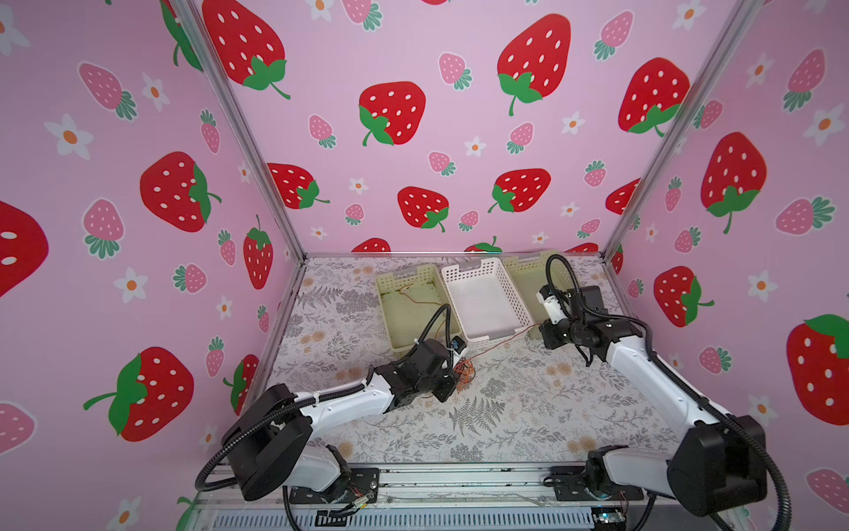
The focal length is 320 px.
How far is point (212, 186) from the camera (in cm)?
77.4
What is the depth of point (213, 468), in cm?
37.8
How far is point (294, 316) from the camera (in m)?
1.063
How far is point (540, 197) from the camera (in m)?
1.090
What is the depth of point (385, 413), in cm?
60.6
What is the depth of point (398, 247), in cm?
125.1
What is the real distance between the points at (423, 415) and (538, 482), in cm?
32.1
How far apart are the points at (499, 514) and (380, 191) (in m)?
0.952
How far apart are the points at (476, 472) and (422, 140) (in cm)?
89.9
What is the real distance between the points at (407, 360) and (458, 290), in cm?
49.2
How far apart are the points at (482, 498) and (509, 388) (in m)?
0.276
